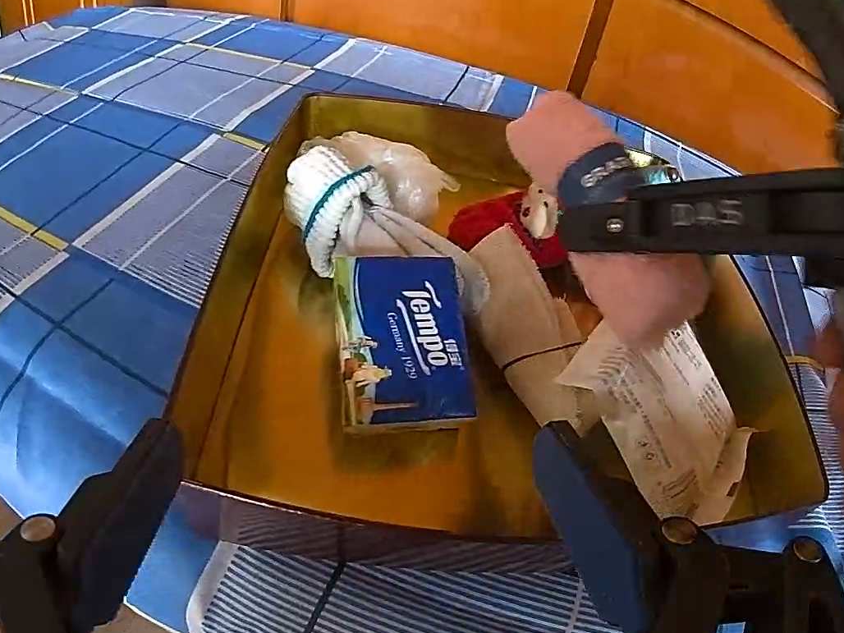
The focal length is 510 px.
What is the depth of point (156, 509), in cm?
9.0
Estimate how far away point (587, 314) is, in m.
0.266
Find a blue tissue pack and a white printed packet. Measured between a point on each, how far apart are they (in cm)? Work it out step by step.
Blue tissue pack: at (404, 364), depth ≈ 19.4 cm
White printed packet: at (664, 405), depth ≈ 18.5 cm
Gap across the image ≈ 11.6 cm
Depth gap = 19.4 - 18.5 = 0.9 cm
Straight-line distance = √(gap across the image² + depth gap²) = √(11.6² + 0.9²) = 11.6 cm
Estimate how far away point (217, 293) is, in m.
0.192
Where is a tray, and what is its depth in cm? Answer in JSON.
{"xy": [254, 405], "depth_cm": 21.0}
